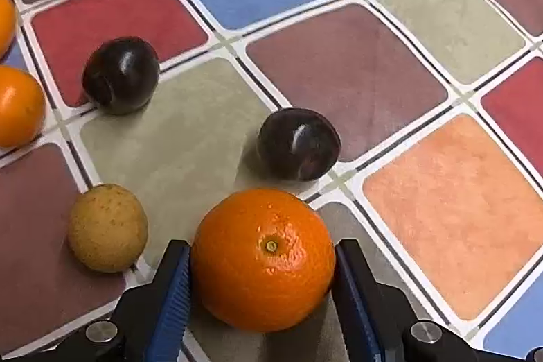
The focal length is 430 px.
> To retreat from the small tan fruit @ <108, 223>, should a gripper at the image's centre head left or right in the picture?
right
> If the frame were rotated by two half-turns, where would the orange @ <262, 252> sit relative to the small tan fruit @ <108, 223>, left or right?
right
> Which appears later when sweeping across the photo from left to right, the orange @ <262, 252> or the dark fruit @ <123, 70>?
the orange
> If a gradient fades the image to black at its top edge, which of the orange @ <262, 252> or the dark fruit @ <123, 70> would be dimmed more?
the dark fruit
